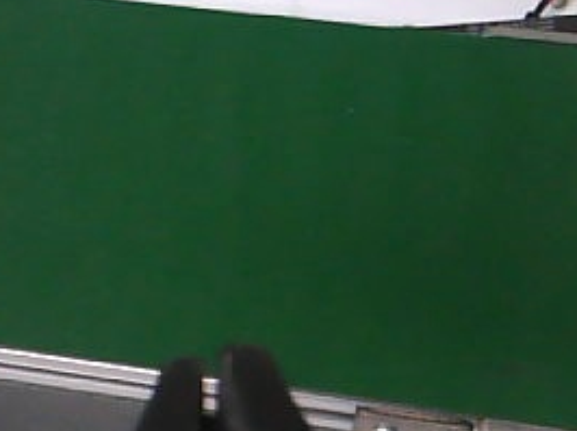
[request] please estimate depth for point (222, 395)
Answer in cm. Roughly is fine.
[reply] 10 centimetres
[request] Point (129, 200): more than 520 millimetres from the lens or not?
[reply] no
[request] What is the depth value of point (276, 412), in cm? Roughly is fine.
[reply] 10 centimetres
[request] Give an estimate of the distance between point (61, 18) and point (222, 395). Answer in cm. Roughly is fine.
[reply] 31 centimetres
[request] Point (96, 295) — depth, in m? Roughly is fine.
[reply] 0.33 metres
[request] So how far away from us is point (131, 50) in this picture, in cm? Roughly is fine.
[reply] 38 centimetres
